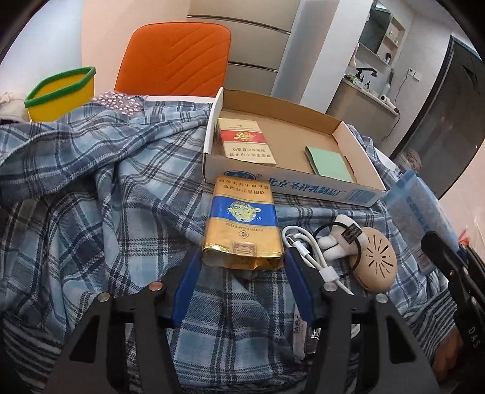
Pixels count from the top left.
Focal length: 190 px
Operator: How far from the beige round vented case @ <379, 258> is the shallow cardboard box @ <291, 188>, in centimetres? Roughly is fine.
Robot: 13 centimetres.
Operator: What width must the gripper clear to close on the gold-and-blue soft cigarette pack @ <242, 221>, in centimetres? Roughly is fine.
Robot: 5 centimetres.
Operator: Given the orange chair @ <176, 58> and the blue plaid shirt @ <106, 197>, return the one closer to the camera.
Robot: The blue plaid shirt.
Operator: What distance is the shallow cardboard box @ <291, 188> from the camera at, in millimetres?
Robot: 194 millimetres.
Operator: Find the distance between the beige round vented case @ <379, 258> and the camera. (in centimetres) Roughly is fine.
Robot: 16 centimetres.
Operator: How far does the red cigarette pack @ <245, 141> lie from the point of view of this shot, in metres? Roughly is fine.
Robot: 0.21 metres.
